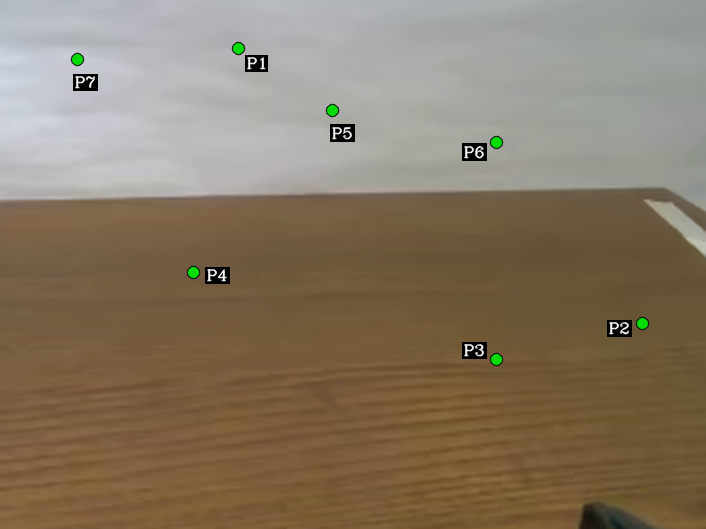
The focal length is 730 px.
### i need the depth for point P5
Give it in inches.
24.8 inches

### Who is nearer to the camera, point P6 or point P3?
point P3

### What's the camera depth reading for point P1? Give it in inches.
22.8 inches

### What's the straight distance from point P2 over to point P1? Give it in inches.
13.9 inches

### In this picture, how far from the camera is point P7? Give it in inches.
21.3 inches

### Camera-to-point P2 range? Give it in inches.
20.7 inches

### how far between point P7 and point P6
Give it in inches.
14.5 inches

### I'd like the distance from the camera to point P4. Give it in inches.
19.9 inches

